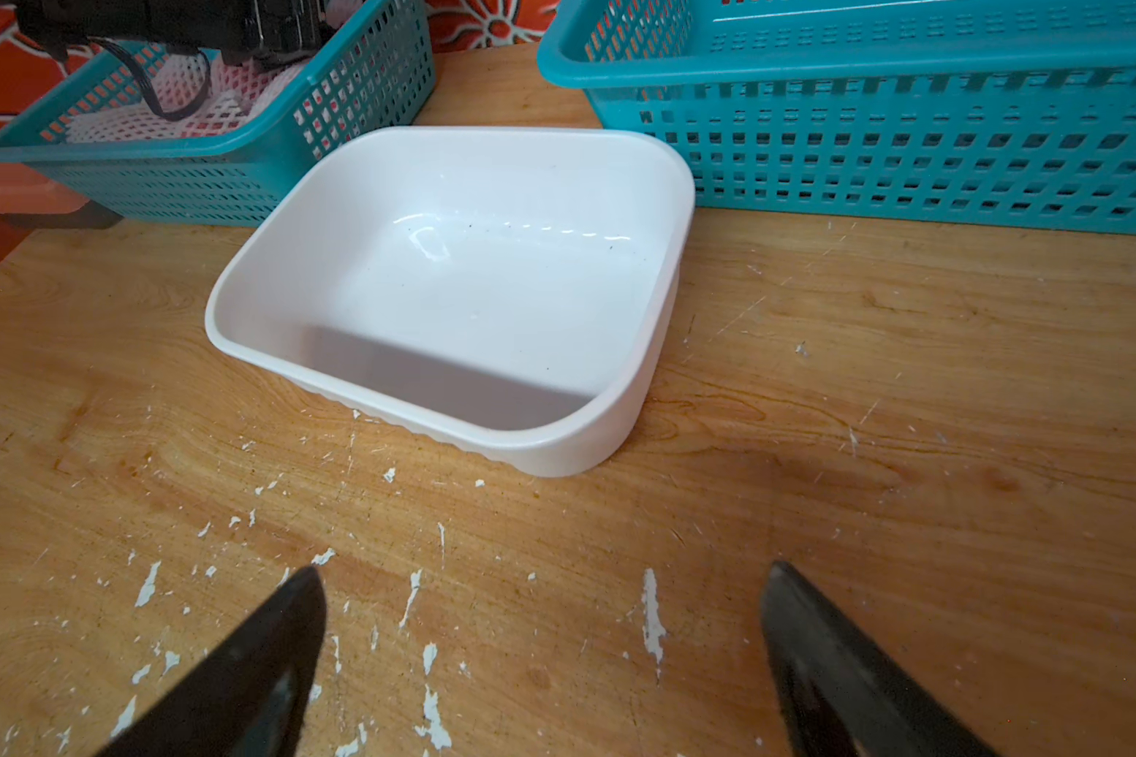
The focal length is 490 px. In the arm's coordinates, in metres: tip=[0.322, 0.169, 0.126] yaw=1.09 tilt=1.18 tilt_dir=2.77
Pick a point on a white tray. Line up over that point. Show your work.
White tray: pixel (455, 280)
Where the gripper would land: (631, 667)
Error right in the image ≈ -0.092 m
Error up in the image ≈ 0.199 m
Image right, in the arm's axes = (cos(yaw), sin(yaw)) = (cos(1.09), sin(1.09)) = (0.462, 0.887)
Image up, in the arm's axes = (-sin(yaw), cos(yaw)) = (-0.887, 0.462)
Move = error right × image right + error up × image up = -0.092 × (0.462, 0.887) + 0.199 × (-0.887, 0.462) = (-0.219, 0.010) m
Target = tip + move = (0.322, 0.169) + (-0.219, 0.010) = (0.103, 0.179) m
Distance to move = √((-0.219)² + 0.010²) = 0.219 m
Already lined up (within 0.02 m)? 0.219 ≥ 0.02, so no
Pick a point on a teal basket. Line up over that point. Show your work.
Teal basket: pixel (773, 24)
Where the gripper would land: (631, 667)
Error right in the image ≈ 0.154 m
Error up in the image ≈ 0.381 m
Image right, in the arm's axes = (cos(yaw), sin(yaw)) = (cos(1.09), sin(1.09)) = (0.462, 0.887)
Image up, in the arm's axes = (-sin(yaw), cos(yaw)) = (-0.887, 0.462)
Move = error right × image right + error up × image up = 0.154 × (0.462, 0.887) + 0.381 × (-0.887, 0.462) = (-0.267, 0.313) m
Target = tip + move = (0.322, 0.169) + (-0.267, 0.313) = (0.055, 0.482) m
Distance to move = √((-0.267)² + 0.313²) = 0.411 m
Already lined up (within 0.02 m)? 0.411 ≥ 0.02, so no
